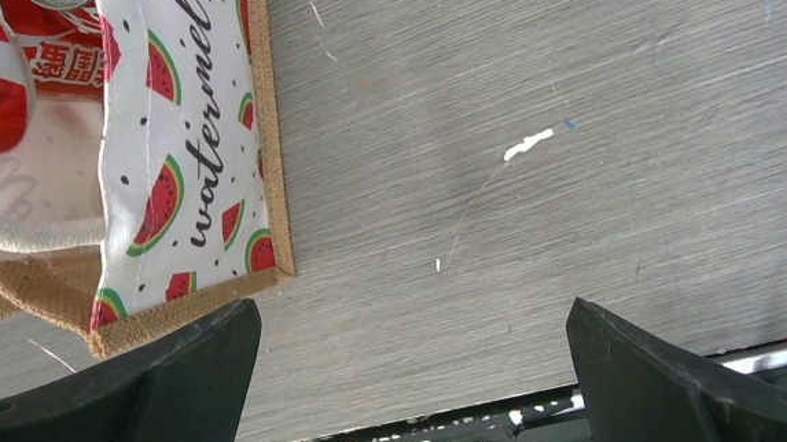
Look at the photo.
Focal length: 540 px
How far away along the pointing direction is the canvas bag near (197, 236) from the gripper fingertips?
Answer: Counting only the direction the gripper points, the canvas bag near (197, 236) is ahead of the jaw tips by 9.7 centimeters.
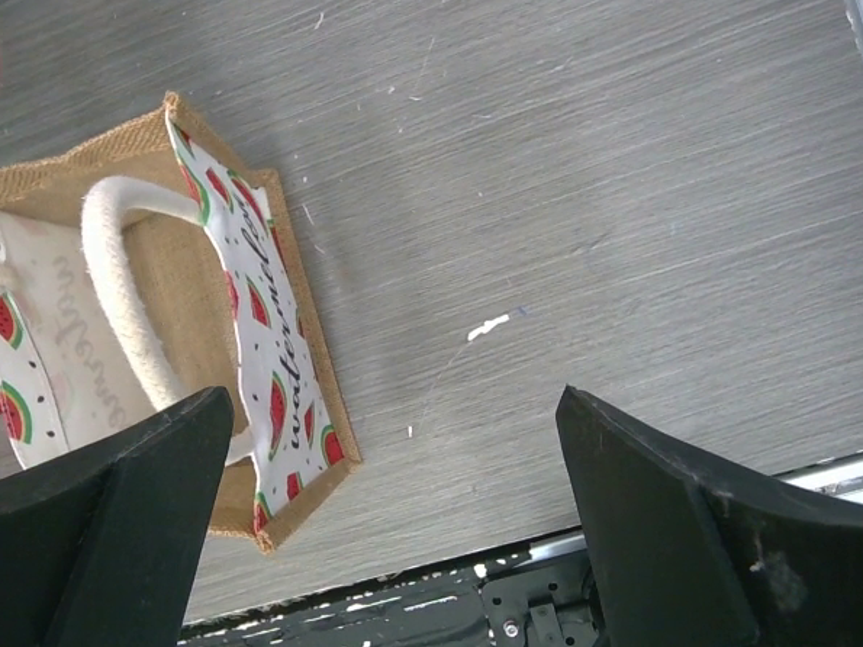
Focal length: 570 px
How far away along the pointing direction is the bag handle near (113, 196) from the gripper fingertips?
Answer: Counting only the direction the gripper points, the bag handle near (113, 196) is ahead of the jaw tips by 6.0 centimeters.
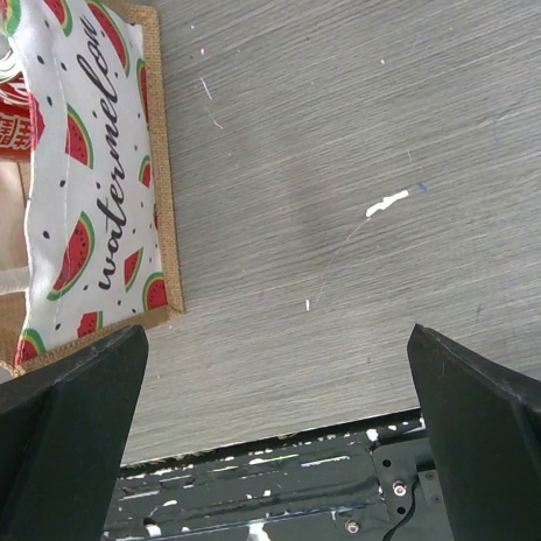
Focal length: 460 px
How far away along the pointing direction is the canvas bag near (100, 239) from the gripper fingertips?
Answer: Counting only the direction the gripper points, the canvas bag near (100, 239) is ahead of the jaw tips by 9.8 centimeters.
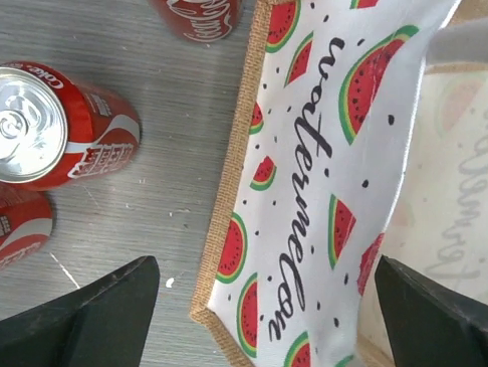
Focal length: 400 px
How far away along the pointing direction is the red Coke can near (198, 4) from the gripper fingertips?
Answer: Counting only the direction the gripper points, the red Coke can near (198, 4) is ahead of the jaw tips by 13.3 centimeters.
